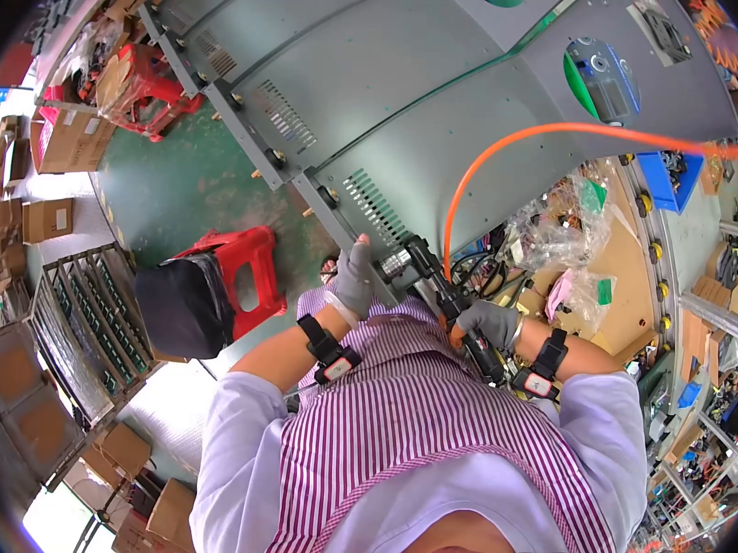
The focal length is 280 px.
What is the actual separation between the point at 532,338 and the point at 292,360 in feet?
1.033

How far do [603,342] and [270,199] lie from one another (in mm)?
1353

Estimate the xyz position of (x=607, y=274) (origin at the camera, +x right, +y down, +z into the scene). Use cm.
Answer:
(60.0, -0.2, 52.6)

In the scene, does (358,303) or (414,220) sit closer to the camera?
(358,303)

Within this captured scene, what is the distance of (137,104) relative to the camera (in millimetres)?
951

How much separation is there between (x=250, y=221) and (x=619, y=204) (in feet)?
4.508

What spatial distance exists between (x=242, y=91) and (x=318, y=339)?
0.433m

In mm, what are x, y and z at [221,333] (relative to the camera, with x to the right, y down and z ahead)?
(-443, 171, 760)

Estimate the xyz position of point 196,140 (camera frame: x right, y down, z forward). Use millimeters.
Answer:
(-865, -671, 1102)

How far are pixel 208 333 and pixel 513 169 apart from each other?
2.774 ft

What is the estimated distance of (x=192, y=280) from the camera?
677mm

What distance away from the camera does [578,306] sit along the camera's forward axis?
0.511 metres

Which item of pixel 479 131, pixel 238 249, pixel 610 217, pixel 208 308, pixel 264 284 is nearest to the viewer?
pixel 479 131

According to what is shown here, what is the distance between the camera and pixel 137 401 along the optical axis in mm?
1510

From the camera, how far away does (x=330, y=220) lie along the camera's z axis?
0.377 meters

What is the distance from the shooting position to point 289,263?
1.271 metres

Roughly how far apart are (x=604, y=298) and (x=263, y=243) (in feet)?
3.815

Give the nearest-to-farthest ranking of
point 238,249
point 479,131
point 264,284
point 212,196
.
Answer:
point 479,131
point 238,249
point 264,284
point 212,196

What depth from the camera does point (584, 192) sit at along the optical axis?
421 mm

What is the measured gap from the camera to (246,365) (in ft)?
1.030

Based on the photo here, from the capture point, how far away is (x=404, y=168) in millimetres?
414

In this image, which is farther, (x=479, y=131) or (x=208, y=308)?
(x=208, y=308)
